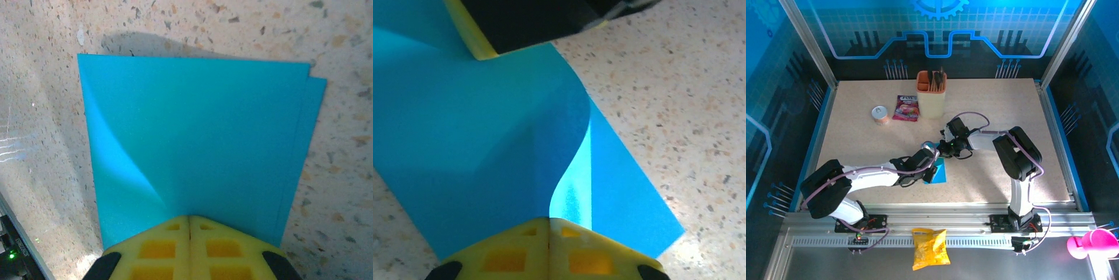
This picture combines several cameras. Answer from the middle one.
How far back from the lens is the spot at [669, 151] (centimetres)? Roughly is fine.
14
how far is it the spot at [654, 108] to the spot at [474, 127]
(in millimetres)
90
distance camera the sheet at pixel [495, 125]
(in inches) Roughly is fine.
5
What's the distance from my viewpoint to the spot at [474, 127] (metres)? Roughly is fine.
0.12
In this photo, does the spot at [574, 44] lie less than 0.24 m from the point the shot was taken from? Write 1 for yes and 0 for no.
1
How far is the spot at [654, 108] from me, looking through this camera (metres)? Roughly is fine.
0.14
